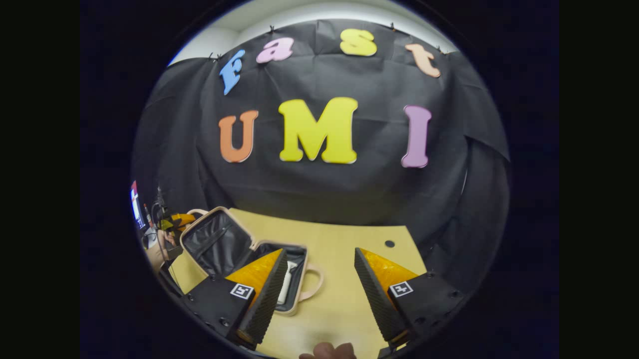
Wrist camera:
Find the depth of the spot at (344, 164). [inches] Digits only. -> 31
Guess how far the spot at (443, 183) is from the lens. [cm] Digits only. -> 70
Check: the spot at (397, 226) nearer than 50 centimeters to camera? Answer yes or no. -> no
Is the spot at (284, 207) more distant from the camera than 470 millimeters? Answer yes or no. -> yes
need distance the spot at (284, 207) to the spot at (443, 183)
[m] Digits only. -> 0.93
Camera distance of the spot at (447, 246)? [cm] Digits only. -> 82
